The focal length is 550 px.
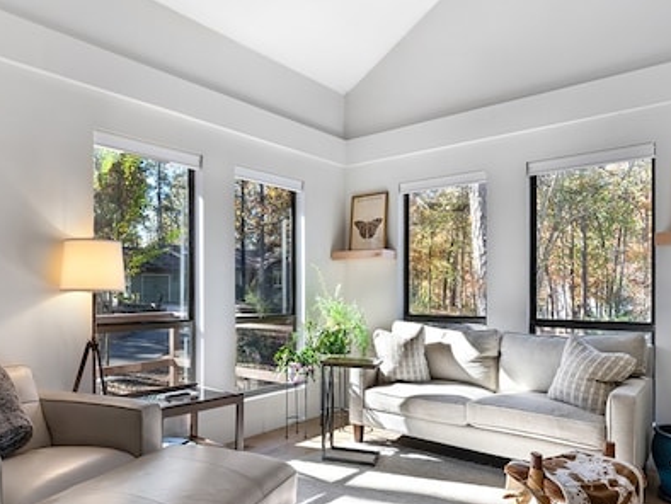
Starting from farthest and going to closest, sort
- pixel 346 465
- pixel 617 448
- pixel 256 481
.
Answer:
pixel 346 465 → pixel 617 448 → pixel 256 481

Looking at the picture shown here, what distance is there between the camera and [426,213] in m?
5.06

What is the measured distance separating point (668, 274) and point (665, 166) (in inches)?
28.8

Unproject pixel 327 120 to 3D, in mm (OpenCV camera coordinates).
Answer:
(-90, -1255, 5390)

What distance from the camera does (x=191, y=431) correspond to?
11.7ft

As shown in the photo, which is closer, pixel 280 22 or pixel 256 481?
pixel 256 481

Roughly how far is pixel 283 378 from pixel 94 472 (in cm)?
257

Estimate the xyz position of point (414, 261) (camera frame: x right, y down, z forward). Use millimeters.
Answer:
(723, 101, 5128)

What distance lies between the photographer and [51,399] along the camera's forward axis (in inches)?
101

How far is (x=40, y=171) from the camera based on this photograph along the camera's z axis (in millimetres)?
3088

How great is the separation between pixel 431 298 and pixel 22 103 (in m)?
3.48

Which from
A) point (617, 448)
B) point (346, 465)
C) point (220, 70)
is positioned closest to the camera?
point (617, 448)

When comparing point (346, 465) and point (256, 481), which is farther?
point (346, 465)

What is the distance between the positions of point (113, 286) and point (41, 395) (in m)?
0.68

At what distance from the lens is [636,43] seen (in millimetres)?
4054

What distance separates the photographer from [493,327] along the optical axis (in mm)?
4486

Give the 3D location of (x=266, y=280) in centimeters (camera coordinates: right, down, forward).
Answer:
(-61, 25, 468)

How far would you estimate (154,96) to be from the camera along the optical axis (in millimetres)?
3669

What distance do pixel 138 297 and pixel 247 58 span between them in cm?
216

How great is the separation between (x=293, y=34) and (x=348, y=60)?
734mm

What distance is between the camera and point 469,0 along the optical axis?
473 centimetres

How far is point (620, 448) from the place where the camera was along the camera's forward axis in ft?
9.82

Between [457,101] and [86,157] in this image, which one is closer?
[86,157]
